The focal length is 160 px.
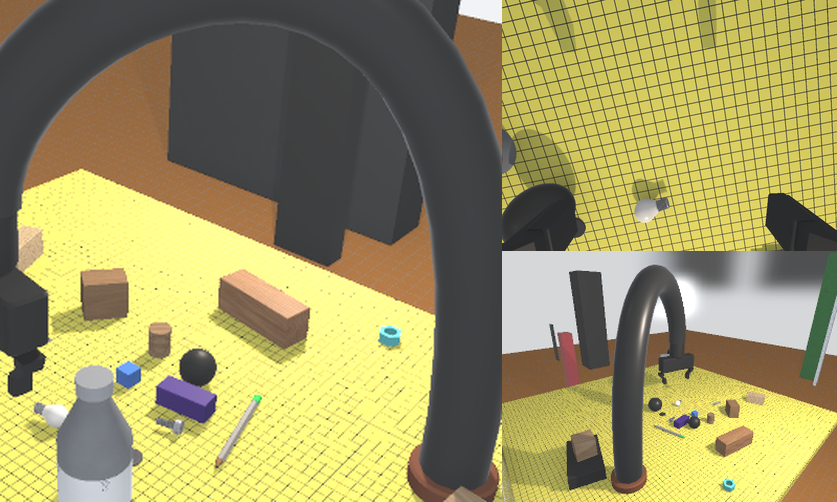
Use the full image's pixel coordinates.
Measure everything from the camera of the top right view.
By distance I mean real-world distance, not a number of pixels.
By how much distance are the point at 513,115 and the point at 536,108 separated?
0.026 metres

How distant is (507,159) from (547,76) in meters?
0.097

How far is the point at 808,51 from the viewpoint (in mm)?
160

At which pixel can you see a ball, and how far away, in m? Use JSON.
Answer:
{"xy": [531, 206], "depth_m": 0.133}

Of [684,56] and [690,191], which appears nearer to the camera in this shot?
[684,56]

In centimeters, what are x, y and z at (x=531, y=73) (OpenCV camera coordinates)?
(-14.0, -5.3, 16.0)

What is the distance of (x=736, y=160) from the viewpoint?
178 millimetres

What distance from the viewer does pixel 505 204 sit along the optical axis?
18.3 cm

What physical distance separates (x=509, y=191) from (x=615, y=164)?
0.126m

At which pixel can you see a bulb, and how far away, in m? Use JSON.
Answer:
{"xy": [649, 208], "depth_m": 0.164}

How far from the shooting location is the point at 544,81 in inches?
6.36

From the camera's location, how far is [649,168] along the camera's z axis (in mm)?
178

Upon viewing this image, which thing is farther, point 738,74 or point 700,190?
point 700,190

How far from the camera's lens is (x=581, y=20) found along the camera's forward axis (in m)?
0.153

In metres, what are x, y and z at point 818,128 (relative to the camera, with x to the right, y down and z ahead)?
(0.163, 0.003, 0.173)

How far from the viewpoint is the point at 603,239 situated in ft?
0.629

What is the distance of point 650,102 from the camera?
16.6 cm

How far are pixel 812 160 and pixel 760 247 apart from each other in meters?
0.124
